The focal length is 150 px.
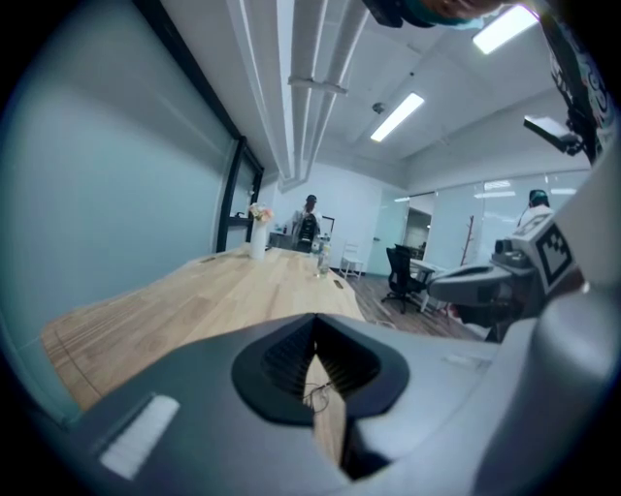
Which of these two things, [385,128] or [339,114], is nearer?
[385,128]

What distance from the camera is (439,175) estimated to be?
2698 millimetres

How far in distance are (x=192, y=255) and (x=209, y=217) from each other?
40.6cm

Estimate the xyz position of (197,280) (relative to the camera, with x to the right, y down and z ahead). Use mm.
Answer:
(-421, 138, 451)

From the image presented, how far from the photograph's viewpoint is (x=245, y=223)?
2.377m

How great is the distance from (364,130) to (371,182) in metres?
1.435

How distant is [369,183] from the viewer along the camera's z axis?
385.6 cm

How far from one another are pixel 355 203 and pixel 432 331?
3331 mm

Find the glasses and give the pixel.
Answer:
(316, 391)

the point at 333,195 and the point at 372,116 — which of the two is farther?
the point at 333,195

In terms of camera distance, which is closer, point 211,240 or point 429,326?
point 211,240

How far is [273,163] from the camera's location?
2.135 metres

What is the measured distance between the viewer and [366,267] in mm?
3969

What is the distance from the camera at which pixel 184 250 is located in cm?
97.8

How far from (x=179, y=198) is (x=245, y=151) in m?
1.130

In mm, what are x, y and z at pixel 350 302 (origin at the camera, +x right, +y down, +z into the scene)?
(155, 238, 547)

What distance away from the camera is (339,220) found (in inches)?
150.99

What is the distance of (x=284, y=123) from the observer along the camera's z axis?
1.376 metres
